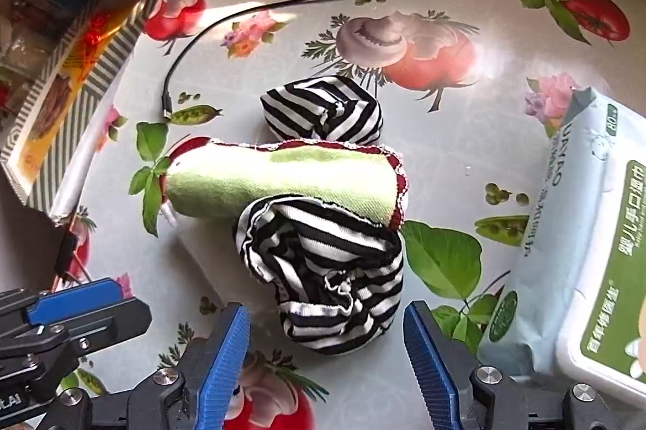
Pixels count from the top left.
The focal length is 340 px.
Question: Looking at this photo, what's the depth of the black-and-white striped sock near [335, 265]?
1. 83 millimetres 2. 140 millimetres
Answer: 2

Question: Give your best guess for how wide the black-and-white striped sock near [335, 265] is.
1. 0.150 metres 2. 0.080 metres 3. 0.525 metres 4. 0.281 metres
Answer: 2

